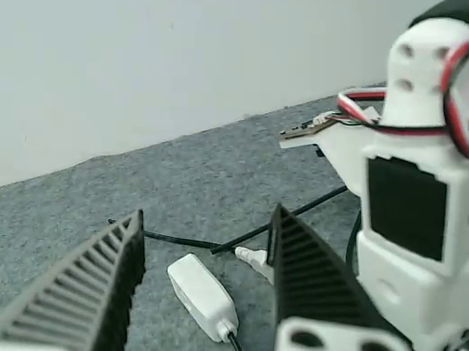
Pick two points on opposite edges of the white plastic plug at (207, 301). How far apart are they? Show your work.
Real span ≈ 5.5 cm
Edge pixels: (177, 261), (231, 332)
Apparent span = √((231 − 177)² + (332 − 261)²) = 89 px
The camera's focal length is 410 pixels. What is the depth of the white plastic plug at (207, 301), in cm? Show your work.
Distance = focal length × real span ÷ apparent span = 410 × 5.5 ÷ 89 = 25.3 cm
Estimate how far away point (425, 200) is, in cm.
13.2
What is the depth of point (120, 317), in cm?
9.6
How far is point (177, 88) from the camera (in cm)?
45.5
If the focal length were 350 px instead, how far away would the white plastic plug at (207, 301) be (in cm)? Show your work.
Distance = focal length × real span ÷ apparent span = 350 × 5.5 ÷ 89 = 21.6 cm
